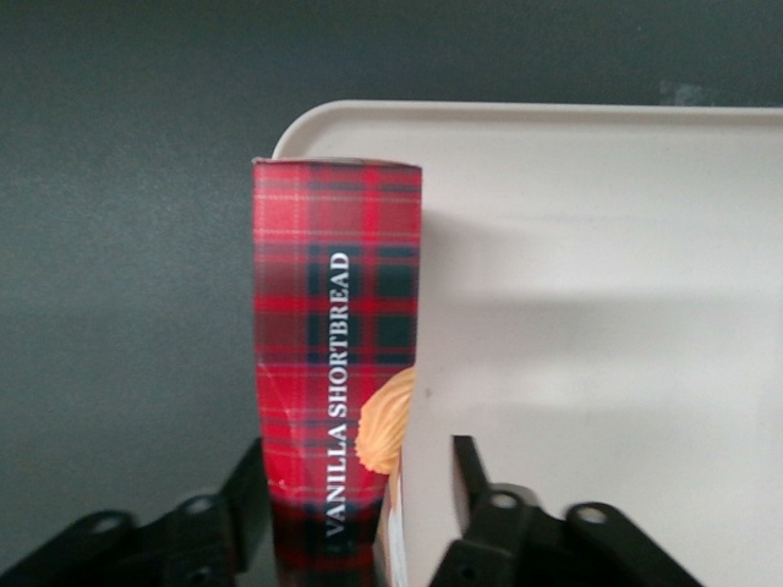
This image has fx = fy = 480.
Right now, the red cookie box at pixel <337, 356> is 6.5 centimetres from the gripper tips.
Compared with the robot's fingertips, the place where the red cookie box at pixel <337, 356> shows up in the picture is higher.
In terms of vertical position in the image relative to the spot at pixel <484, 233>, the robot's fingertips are further down.
